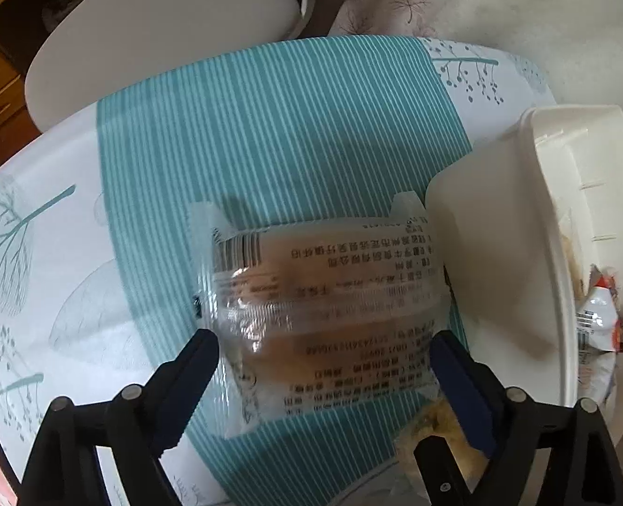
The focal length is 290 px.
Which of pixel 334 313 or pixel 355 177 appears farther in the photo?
pixel 355 177

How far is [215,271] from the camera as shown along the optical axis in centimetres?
10.6

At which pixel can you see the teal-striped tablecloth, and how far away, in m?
(276, 125), 0.145 m

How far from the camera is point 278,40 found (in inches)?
14.76

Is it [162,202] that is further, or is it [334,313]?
[162,202]

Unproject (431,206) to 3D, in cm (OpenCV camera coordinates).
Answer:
(6.5, -2.6, 14.8)

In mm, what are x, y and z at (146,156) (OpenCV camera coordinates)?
(-88, -51, 130)

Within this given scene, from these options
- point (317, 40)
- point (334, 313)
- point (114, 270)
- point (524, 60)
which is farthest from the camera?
point (524, 60)

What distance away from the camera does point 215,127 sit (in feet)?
0.45

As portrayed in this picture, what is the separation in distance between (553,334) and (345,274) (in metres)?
0.09

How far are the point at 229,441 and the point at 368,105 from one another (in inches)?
8.29

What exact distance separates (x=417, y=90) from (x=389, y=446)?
9.24 inches

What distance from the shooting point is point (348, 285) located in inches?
4.10

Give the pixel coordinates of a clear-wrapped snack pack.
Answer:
(323, 304)

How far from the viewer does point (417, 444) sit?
0.413 feet

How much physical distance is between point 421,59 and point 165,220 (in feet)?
0.66

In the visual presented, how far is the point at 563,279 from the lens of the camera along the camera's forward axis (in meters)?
0.07

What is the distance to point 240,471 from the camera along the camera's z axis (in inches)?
5.15

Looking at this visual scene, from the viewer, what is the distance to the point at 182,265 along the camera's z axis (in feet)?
0.44
